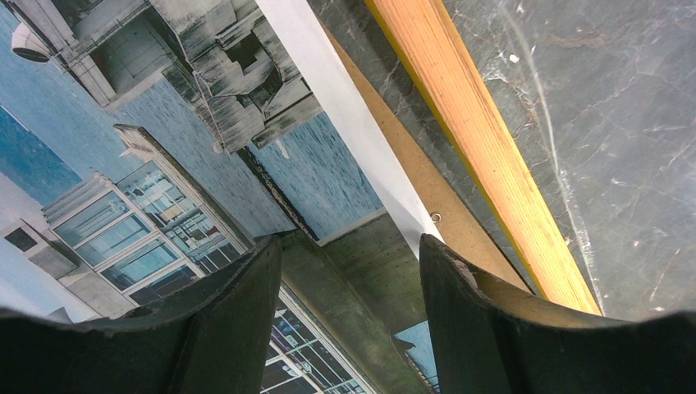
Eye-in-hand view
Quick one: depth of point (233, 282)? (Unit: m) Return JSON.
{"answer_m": 0.093}
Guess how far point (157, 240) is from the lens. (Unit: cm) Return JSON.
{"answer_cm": 14.9}
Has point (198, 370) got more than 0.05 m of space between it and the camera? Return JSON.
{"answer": true}
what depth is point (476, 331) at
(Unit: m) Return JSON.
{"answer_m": 0.080}
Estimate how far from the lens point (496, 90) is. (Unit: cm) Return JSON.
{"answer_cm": 13.2}
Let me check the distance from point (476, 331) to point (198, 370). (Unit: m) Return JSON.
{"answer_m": 0.059}
